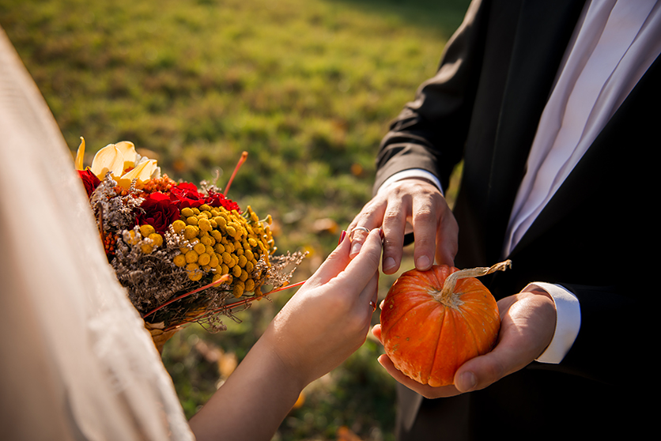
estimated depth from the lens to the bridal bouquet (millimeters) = 379
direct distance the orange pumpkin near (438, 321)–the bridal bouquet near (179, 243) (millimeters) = 263
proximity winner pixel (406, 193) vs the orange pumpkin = orange pumpkin
